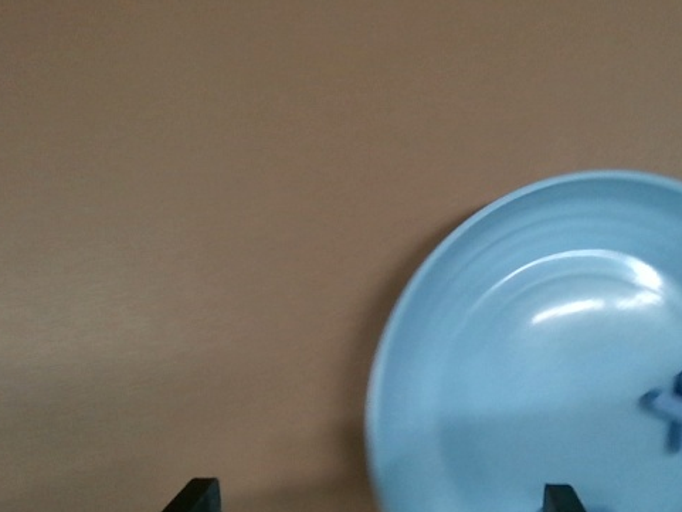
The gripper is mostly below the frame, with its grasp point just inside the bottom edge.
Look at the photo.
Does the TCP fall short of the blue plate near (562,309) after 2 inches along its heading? yep
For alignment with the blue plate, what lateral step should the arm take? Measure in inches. right: 2.9 inches
